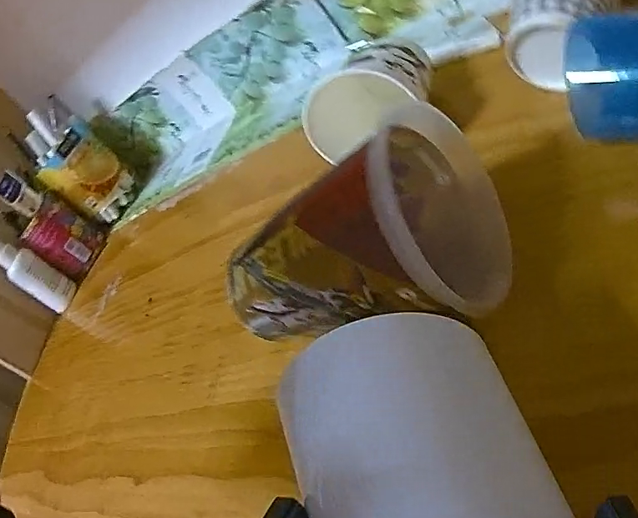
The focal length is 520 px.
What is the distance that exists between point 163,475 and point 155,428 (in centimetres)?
3.9

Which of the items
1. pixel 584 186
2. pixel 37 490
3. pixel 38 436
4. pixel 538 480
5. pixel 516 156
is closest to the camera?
pixel 538 480

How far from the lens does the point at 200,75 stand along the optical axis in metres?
0.545

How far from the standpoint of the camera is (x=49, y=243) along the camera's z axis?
57.2 centimetres

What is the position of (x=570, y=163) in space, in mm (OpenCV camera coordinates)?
(120, -51, 231)

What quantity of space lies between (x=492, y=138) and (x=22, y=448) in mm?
538

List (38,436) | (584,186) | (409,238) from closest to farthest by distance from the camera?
(409,238) → (584,186) → (38,436)

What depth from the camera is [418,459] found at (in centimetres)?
9.7

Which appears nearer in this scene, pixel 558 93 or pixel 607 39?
pixel 607 39

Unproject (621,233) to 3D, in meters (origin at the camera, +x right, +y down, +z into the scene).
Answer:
(0.124, -0.015, 0.189)

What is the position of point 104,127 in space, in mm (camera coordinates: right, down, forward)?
(-288, -182, 628)

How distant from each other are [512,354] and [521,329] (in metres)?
0.012

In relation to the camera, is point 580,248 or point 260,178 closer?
point 580,248

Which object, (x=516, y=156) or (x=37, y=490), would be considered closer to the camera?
(x=516, y=156)

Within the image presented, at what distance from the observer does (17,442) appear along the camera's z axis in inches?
19.45

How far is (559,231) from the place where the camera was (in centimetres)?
21.0

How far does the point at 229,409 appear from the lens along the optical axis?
27.4 centimetres

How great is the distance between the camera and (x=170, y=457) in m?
0.285

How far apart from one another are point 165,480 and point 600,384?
24.2 cm

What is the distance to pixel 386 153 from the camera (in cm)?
17.2

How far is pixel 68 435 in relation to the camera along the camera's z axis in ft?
1.313

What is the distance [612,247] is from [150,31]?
1.664 ft

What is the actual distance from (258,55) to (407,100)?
0.287 metres
